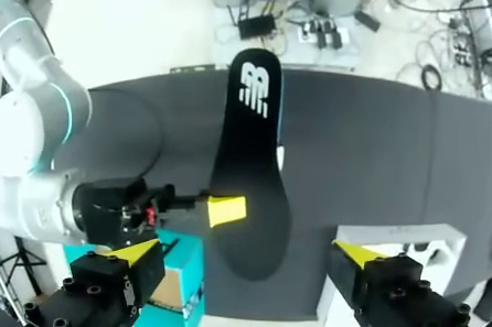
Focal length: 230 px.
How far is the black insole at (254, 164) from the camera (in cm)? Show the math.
Real size ≈ 6.3 cm
Endpoints: (214, 166), (277, 163)
Apparent size = √((277 - 214)² + (166 - 163)²) = 63 px
Depth = focal length × real size / apparent size = 230 × 6.3 / 63 = 23.0 cm
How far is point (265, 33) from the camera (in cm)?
109.6
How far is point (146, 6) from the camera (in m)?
1.261
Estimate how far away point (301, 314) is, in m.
0.569
